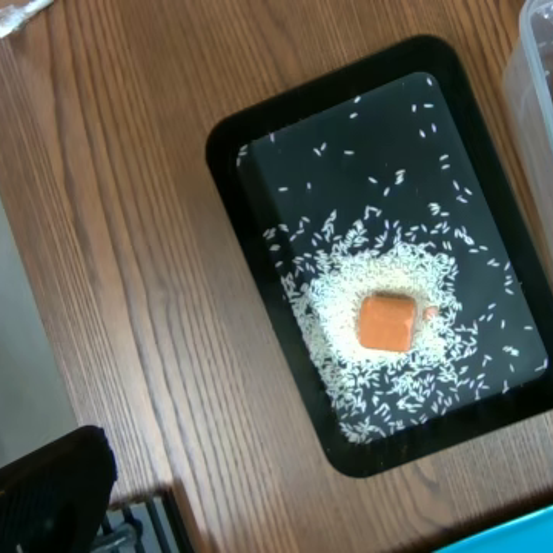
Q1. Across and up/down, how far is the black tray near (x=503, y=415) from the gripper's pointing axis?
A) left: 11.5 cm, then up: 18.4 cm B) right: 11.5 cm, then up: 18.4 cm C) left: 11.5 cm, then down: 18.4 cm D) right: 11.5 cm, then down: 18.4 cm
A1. D

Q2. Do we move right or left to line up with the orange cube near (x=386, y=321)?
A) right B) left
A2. A

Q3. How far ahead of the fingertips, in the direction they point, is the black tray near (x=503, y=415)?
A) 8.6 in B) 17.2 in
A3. A

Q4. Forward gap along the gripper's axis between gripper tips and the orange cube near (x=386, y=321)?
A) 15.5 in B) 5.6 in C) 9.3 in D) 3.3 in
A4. C

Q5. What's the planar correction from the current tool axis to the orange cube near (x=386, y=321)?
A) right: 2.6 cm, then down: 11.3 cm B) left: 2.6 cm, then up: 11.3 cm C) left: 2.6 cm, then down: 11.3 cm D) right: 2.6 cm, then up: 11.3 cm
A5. A

